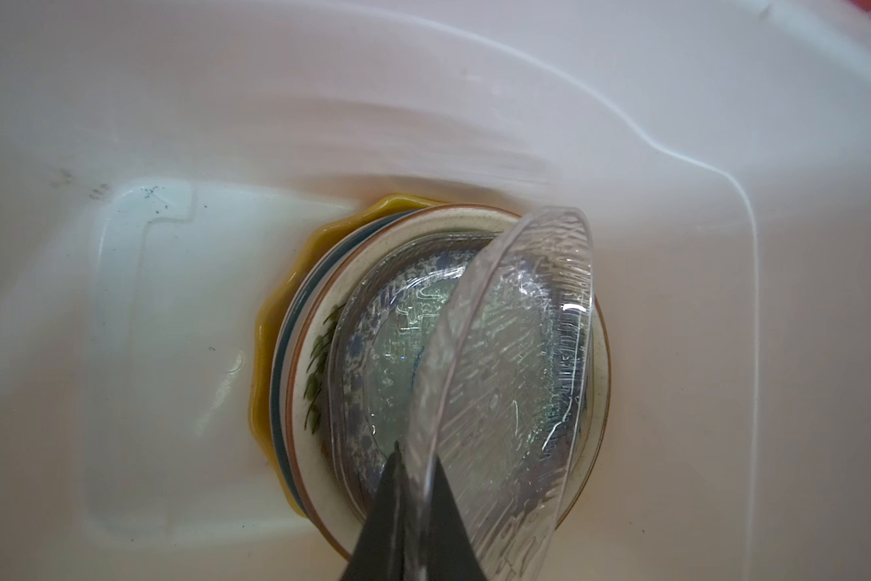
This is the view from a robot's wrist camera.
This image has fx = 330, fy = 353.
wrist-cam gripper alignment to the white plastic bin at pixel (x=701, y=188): right: 125 millimeters, up: 56 millimeters
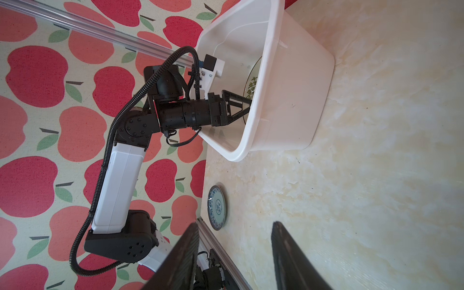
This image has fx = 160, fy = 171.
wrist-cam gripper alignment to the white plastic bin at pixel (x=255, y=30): right: 45 millimeters, up: 121 millimeters
